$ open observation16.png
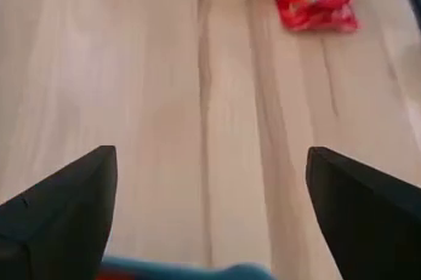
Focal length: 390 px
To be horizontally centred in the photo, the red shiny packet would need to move left.
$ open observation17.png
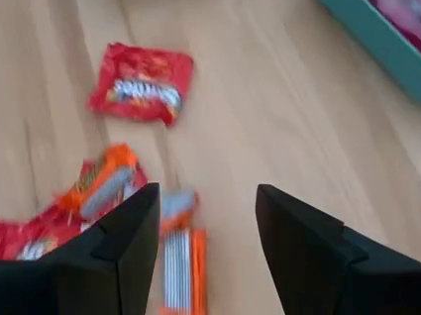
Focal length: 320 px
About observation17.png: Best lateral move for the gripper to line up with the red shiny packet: left.
